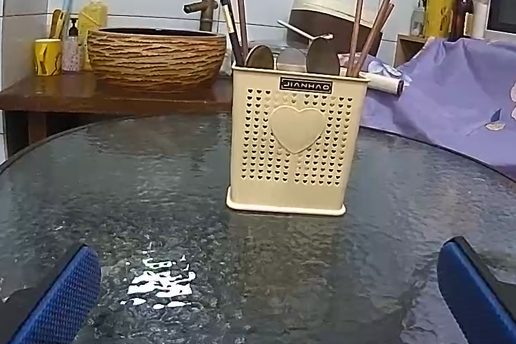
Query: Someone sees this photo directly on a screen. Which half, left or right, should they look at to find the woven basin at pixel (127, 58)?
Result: left
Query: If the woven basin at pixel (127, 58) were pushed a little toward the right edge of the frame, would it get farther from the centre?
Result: no
